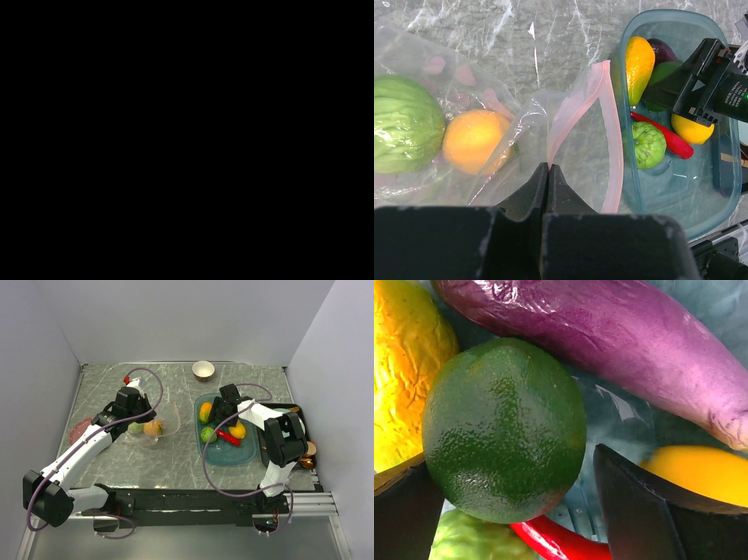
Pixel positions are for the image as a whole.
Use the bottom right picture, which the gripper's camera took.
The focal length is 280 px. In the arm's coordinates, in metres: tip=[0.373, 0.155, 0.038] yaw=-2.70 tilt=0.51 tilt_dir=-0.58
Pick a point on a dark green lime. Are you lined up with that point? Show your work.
Dark green lime: pixel (503, 431)
Where the gripper would land: (520, 449)
Error right in the picture ≈ 0.012 m, after correcting for the viewing angle (in raw pixels, the point is left of the landing spot)
Error up in the picture ≈ 0.037 m
Picture right, in the arm's axes = (cos(yaw), sin(yaw)) = (cos(-2.70), sin(-2.70)) = (-0.904, -0.427)
Picture up, in the arm's axes = (-sin(yaw), cos(yaw)) = (0.427, -0.904)
Move = error right * picture right + error up * picture up = 0.012 * (-0.904, -0.427) + 0.037 * (0.427, -0.904) = (0.005, -0.039) m
Target = tip + move = (0.373, 0.155) + (0.005, -0.039) = (0.378, 0.116) m
Distance to move = sqrt(0.005^2 + (-0.039)^2) = 0.039 m
Lined up (within 0.02 m)? 0.039 >= 0.02, so no
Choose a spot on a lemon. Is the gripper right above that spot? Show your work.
Lemon: pixel (706, 473)
Where the gripper would land: (520, 449)
Error right in the picture ≈ 0.083 m
Error up in the picture ≈ 0.011 m, after correcting for the viewing angle (in raw pixels, the point is below the landing spot)
Picture right, in the arm's axes = (cos(yaw), sin(yaw)) = (cos(-2.70), sin(-2.70)) = (-0.904, -0.427)
Picture up, in the arm's axes = (-sin(yaw), cos(yaw)) = (0.427, -0.904)
Move = error right * picture right + error up * picture up = 0.083 * (-0.904, -0.427) + 0.011 * (0.427, -0.904) = (-0.070, -0.045) m
Target = tip + move = (0.373, 0.155) + (-0.070, -0.045) = (0.303, 0.110) m
Distance to move = sqrt((-0.070)^2 + (-0.045)^2) = 0.083 m
Lined up (within 0.02 m)? 0.083 >= 0.02, so no
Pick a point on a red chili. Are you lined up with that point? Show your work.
Red chili: pixel (573, 556)
Where the gripper would land: (520, 449)
Error right in the picture ≈ 0.033 m
Error up in the picture ≈ -0.053 m
Picture right, in the arm's axes = (cos(yaw), sin(yaw)) = (cos(-2.70), sin(-2.70)) = (-0.904, -0.427)
Picture up, in the arm's axes = (-sin(yaw), cos(yaw)) = (0.427, -0.904)
Move = error right * picture right + error up * picture up = 0.033 * (-0.904, -0.427) + (-0.053) * (0.427, -0.904) = (-0.052, 0.034) m
Target = tip + move = (0.373, 0.155) + (-0.052, 0.034) = (0.321, 0.189) m
Distance to move = sqrt((-0.052)^2 + 0.034^2) = 0.062 m
Lined up (within 0.02 m)? 0.062 >= 0.02, so no
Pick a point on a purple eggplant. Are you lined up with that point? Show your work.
Purple eggplant: pixel (604, 337)
Where the gripper would land: (520, 449)
Error right in the picture ≈ 0.038 m
Error up in the picture ≈ 0.063 m
Picture right, in the arm's axes = (cos(yaw), sin(yaw)) = (cos(-2.70), sin(-2.70)) = (-0.904, -0.427)
Picture up, in the arm's axes = (-sin(yaw), cos(yaw)) = (0.427, -0.904)
Move = error right * picture right + error up * picture up = 0.038 * (-0.904, -0.427) + 0.063 * (0.427, -0.904) = (-0.007, -0.073) m
Target = tip + move = (0.373, 0.155) + (-0.007, -0.073) = (0.366, 0.082) m
Distance to move = sqrt((-0.007)^2 + (-0.073)^2) = 0.073 m
Lined up (within 0.02 m)? 0.073 >= 0.02, so no
